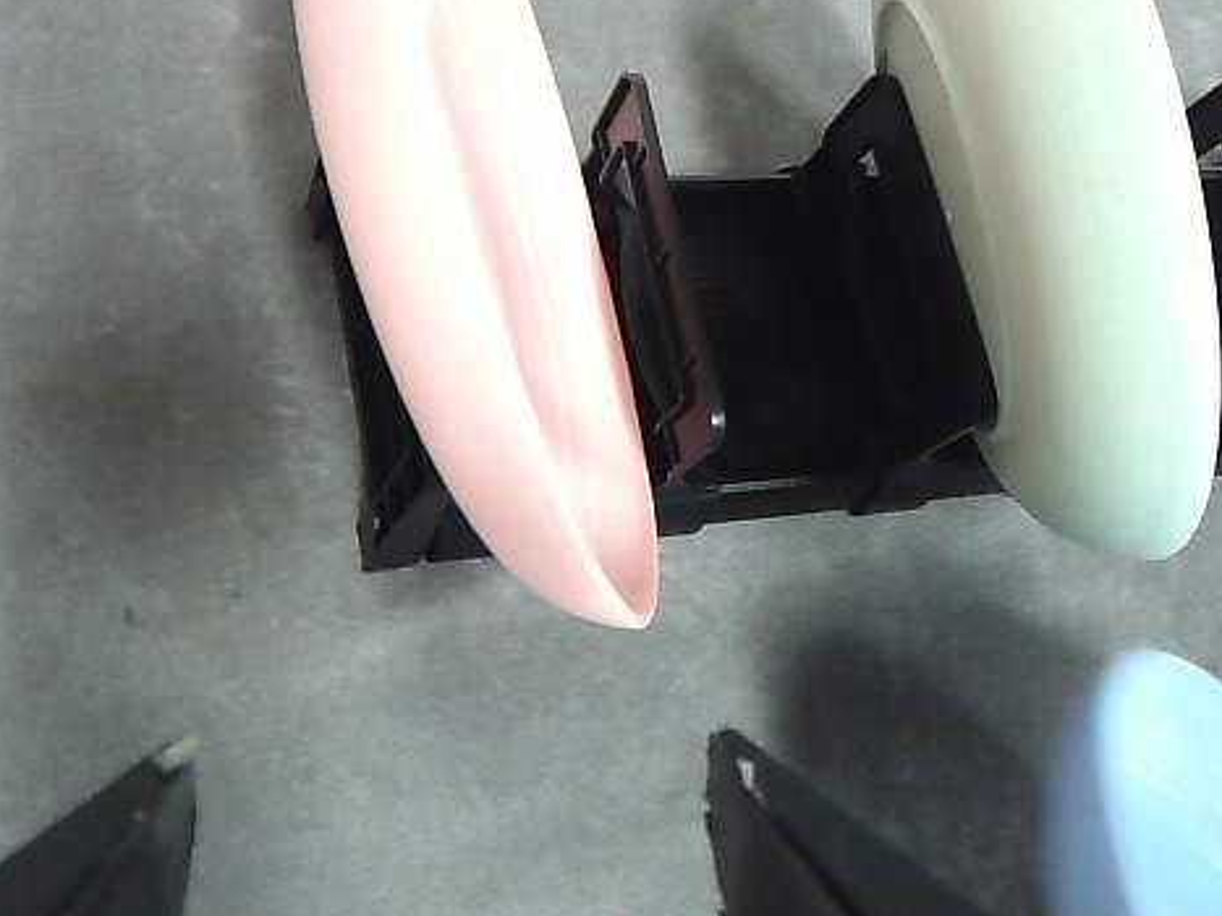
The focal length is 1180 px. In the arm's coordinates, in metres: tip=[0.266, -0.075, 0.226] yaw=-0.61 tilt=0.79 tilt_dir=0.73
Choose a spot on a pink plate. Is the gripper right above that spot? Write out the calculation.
Pink plate: at (461, 226)
Spot straight below the gripper: (283, 914)
Gap right in the image ≈ 0.005 m
Gap up in the image ≈ 0.084 m
Image right, in the arm's axes = (cos(yaw), sin(yaw)) = (cos(-0.61), sin(-0.61)) = (0.820, -0.573)
Image up, in the arm's axes = (-sin(yaw), cos(yaw)) = (0.573, 0.820)
Move = gap right × image right + gap up × image up = 0.005 × (0.820, -0.573) + 0.084 × (0.573, 0.820) = (0.052, 0.066) m
New position = tip + move = (0.266, -0.075) + (0.052, 0.066) = (0.318, -0.009) m
Distance to move = √(0.052² + 0.066²) = 0.084 m
Lined up (within 0.02 m)? 0.084 ≥ 0.02, so no
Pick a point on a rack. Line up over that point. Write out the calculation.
Rack: at (775, 359)
Spot straight below the gripper: (283, 914)
Gap right in the image ≈ 0.149 m
Gap up in the image ≈ 0.170 m
Image right, in the arm's axes = (cos(yaw), sin(yaw)) = (cos(-0.61), sin(-0.61)) = (0.820, -0.573)
Image up, in the arm's axes = (-sin(yaw), cos(yaw)) = (0.573, 0.820)
Move = gap right × image right + gap up × image up = 0.149 × (0.820, -0.573) + 0.170 × (0.573, 0.820) = (0.220, 0.054) m
New position = tip + move = (0.266, -0.075) + (0.220, 0.054) = (0.486, -0.021) m
Distance to move = √(0.220² + 0.054²) = 0.227 m
Lined up already (within 0.02 m)? 0.227 ≥ 0.02, so no
